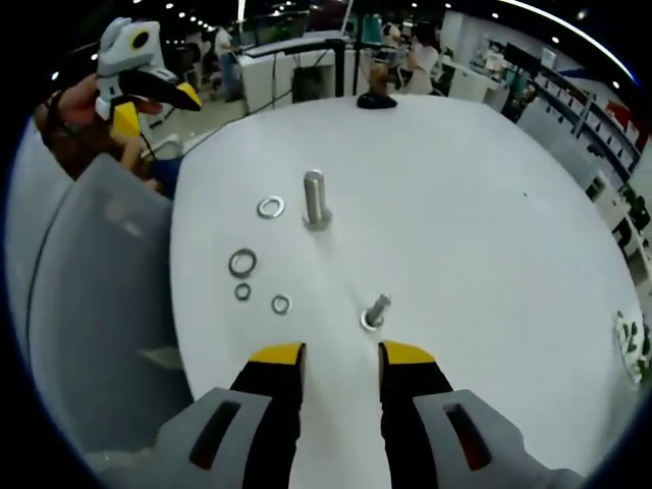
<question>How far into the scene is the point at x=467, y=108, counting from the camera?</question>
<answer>551 mm</answer>
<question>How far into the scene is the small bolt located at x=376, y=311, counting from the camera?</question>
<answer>153 mm</answer>
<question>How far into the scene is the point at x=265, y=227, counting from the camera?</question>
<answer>244 mm</answer>
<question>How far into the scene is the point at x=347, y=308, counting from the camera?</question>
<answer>192 mm</answer>
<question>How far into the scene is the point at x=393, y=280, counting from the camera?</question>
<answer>207 mm</answer>
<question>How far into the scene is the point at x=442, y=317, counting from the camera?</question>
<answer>184 mm</answer>
